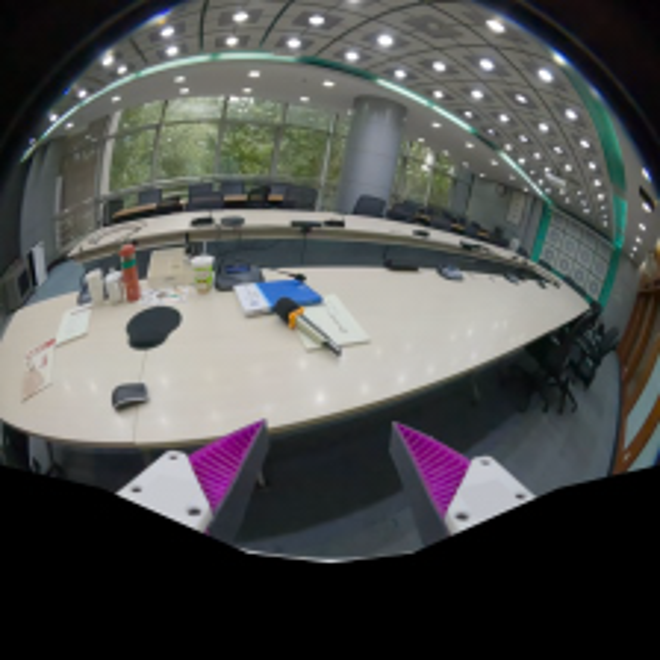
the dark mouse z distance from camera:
441 millimetres
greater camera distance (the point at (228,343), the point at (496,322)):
the point at (496,322)
